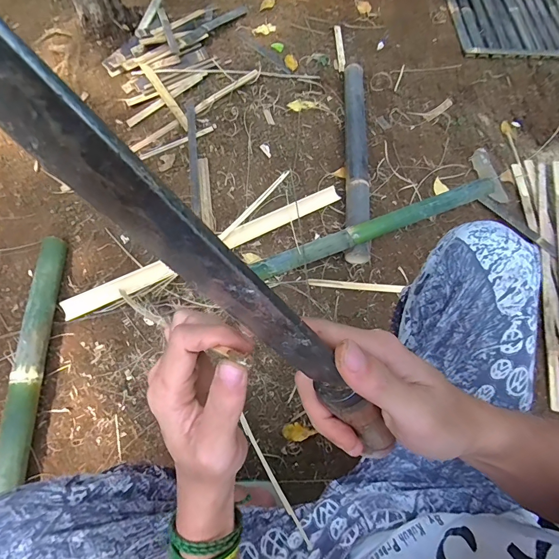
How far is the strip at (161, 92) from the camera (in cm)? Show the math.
Edge pixels: (141, 63), (188, 128)
Real span ≈ 22.5 cm
Span in pixels = √((188 − 141)² + (128 − 63)²) = 80 px
Focal length ≈ 360 px
Depth = focal length × real span / span in pixels = 360 × 22.5 / 80 = 101.2 cm
